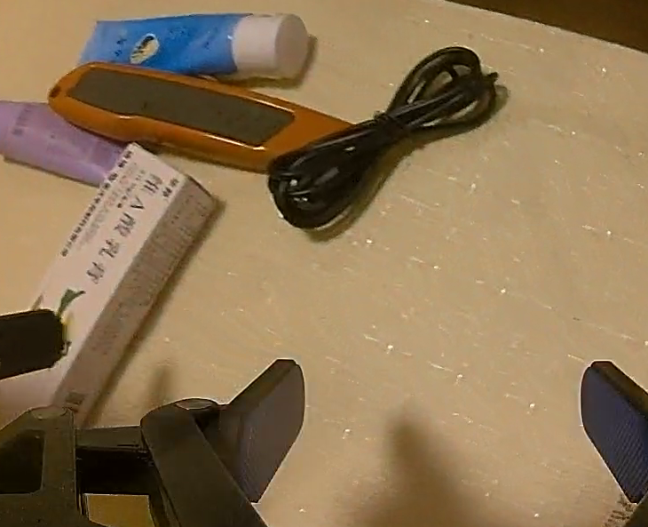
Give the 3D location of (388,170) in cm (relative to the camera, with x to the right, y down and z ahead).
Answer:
(2.4, -3.5, 24.9)

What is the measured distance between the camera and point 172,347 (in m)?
0.258

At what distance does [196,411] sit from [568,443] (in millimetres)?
140

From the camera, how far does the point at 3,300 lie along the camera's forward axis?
30.0cm

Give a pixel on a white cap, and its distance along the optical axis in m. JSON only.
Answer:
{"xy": [273, 46], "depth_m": 0.261}

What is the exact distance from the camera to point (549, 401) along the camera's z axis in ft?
0.664

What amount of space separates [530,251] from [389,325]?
0.182 ft

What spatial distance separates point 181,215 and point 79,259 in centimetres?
4.6

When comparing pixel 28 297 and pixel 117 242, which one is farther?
pixel 28 297

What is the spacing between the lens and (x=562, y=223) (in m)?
0.220

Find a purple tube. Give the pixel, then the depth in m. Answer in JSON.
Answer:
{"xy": [45, 143], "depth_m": 0.297}

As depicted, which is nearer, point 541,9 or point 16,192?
point 541,9

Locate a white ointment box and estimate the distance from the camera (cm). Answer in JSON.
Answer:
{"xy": [124, 267], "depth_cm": 24.5}

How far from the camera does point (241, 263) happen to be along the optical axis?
0.259 m

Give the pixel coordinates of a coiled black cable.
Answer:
(383, 143)

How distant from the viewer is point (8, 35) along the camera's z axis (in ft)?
1.234

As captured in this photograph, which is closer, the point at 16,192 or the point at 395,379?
the point at 395,379

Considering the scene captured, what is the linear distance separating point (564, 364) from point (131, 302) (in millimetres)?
161

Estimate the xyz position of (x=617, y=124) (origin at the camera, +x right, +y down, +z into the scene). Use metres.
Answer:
(0.107, -0.051, 0.224)

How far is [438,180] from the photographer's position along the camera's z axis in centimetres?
24.2

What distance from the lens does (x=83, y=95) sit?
279 millimetres
